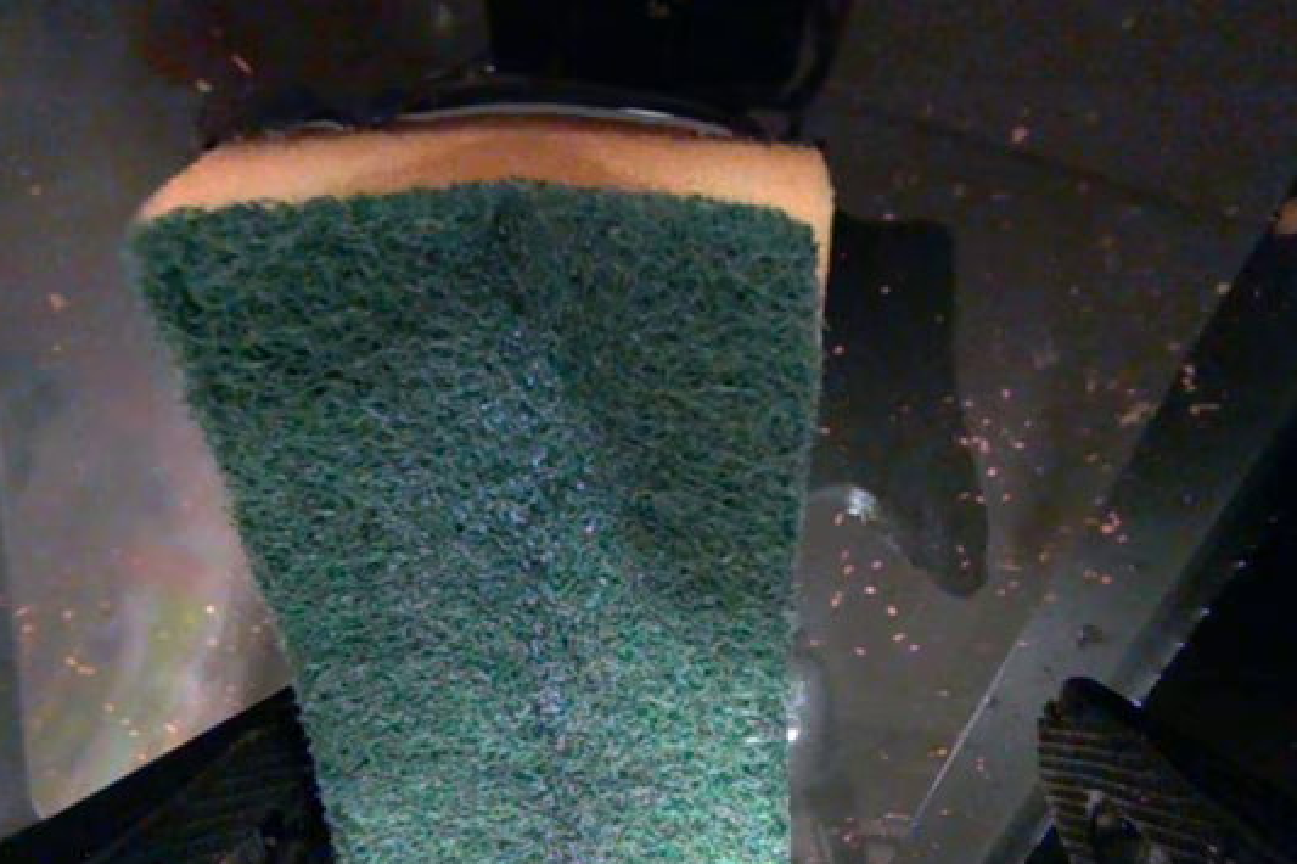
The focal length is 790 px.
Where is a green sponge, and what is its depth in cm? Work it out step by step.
Position in the image: (502, 361)
Edge pixels: (240, 526), (797, 530)
Apparent size = sqrt((797 - 240)**2 + (530 - 526)**2) = 557 px
True size ~ 4.5 cm
Depth = focal length * true size / apparent size = 790 * 4.5 / 557 = 6.4 cm
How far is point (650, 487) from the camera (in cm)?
6.8
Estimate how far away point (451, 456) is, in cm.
6.5
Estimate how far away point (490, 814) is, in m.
0.085
